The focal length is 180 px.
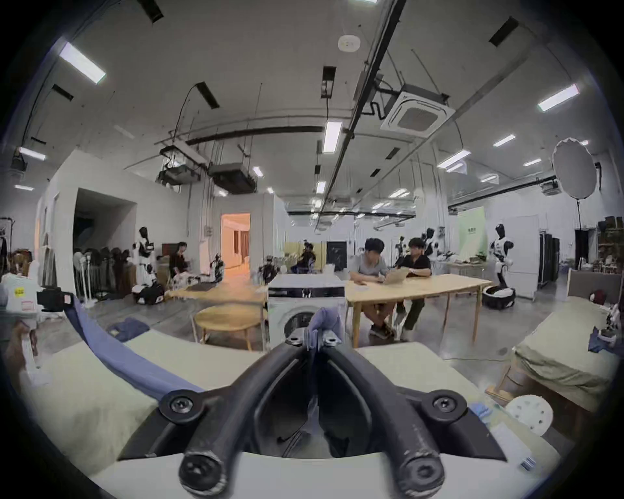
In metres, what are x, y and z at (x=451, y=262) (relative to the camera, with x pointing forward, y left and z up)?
(3.694, -3.427, -0.328)

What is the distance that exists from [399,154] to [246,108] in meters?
6.237

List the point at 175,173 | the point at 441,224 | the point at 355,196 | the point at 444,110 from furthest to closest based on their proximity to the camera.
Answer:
the point at 355,196 > the point at 441,224 > the point at 175,173 > the point at 444,110

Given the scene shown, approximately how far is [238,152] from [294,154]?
93.72 inches

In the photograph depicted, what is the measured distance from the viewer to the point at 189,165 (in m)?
4.892

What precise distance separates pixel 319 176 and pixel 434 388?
9473 mm

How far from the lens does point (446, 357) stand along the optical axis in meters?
1.386

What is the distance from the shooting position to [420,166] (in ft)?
18.277

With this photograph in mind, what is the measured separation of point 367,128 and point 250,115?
3.913 m

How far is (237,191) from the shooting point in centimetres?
590.2

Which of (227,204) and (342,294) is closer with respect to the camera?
(342,294)

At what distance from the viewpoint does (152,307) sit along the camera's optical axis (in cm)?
261.7

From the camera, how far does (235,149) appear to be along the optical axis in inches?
251.07

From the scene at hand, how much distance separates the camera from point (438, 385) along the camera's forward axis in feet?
1.612

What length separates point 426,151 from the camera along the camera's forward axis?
5511 millimetres

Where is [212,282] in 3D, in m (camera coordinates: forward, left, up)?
(1.913, 1.140, -0.382)

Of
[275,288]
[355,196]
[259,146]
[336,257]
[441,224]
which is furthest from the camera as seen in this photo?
[355,196]

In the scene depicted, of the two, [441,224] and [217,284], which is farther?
[441,224]

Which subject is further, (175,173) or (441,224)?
(441,224)

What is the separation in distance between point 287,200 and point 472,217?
7.988 m

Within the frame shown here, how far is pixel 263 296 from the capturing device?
143.2 cm

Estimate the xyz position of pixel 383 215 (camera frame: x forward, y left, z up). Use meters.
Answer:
(8.819, -3.600, 1.724)

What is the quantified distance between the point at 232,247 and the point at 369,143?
6564 millimetres
